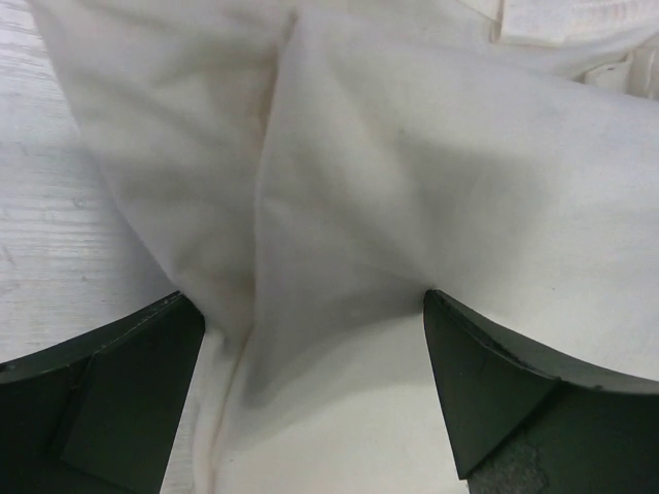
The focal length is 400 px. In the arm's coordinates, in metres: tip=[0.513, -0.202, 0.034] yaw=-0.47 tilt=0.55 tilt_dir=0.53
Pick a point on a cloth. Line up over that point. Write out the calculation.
Cloth: at (391, 185)
Where the gripper would land: (313, 300)
Error right in the picture ≈ 0.025 m
Error up in the picture ≈ 0.043 m
Picture right, in the arm's axes = (cos(yaw), sin(yaw)) = (cos(-0.47), sin(-0.47)) = (0.892, -0.453)
Picture up, in the arm's axes = (-sin(yaw), cos(yaw)) = (0.453, 0.892)
Move = error right * picture right + error up * picture up = 0.025 * (0.892, -0.453) + 0.043 * (0.453, 0.892) = (0.042, 0.027) m
New position = tip + move = (0.513, -0.202) + (0.042, 0.027) = (0.555, -0.175) m
Distance to move = sqrt(0.042^2 + 0.027^2) = 0.050 m
Lined up to begin with (within 0.02 m)? 0.050 >= 0.02, so no
